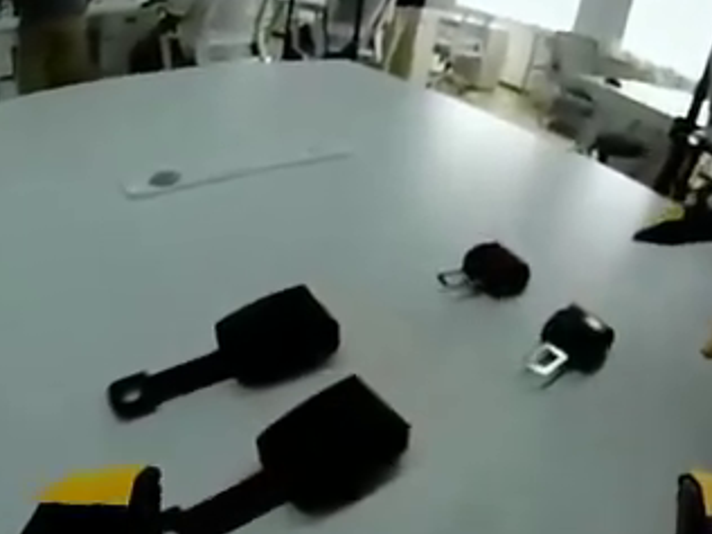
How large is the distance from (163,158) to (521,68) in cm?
424.4

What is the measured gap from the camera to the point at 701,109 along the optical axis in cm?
80.9

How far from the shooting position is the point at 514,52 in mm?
3963

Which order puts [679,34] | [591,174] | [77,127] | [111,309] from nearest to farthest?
[111,309]
[77,127]
[591,174]
[679,34]

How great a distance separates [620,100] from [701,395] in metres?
2.07

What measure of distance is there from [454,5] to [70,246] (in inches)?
208.78

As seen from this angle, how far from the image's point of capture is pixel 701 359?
0.34 m

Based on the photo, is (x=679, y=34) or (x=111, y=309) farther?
(x=679, y=34)

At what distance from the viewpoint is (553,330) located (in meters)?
0.34

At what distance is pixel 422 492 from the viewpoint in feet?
0.78

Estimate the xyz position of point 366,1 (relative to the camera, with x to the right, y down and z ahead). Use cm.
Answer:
(2.7, -172.1, 275.8)

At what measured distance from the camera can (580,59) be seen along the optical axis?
87.02 inches

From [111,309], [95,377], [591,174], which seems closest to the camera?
[95,377]

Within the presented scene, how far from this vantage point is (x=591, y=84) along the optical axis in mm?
1986

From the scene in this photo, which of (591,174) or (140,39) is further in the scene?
(140,39)

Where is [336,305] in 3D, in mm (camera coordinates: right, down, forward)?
(-15, 29, 362)

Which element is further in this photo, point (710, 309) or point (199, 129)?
point (199, 129)

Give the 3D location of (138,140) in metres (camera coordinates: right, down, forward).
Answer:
(-0.298, -0.165, 0.582)

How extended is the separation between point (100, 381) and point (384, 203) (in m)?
0.34

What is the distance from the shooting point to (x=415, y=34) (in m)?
3.40

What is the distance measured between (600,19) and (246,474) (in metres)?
4.66

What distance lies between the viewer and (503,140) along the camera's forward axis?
0.76 m

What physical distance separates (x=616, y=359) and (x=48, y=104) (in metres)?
0.91
